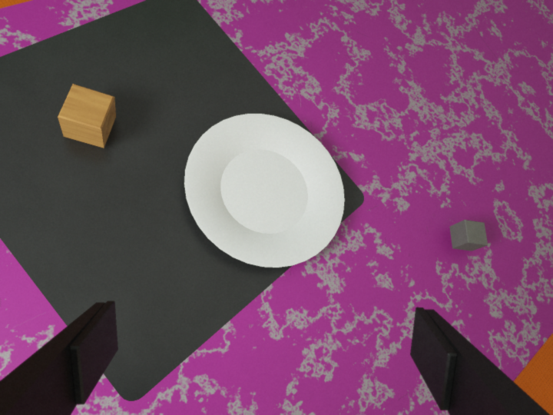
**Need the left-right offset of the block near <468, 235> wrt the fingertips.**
right: 20.2 cm

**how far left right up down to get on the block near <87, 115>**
left: 14.6 cm and up: 5.6 cm

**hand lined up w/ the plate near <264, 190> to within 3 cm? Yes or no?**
yes

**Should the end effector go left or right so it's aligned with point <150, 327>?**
left

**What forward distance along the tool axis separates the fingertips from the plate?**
roughly 27.5 cm

